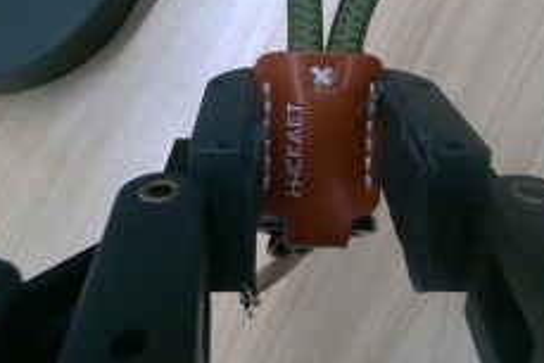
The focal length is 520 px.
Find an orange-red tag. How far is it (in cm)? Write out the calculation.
Position in the image: (317, 91)
Edges: (318, 53), (318, 245)
Apparent size = 245 − 53 = 192 px
Real size ≈ 3.5 cm
Depth = focal length × real size ÷ apparent size = 520 × 3.5 ÷ 192 = 9.5 cm
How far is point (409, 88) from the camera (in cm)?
9.8
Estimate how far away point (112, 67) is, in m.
0.243
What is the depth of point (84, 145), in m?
0.239
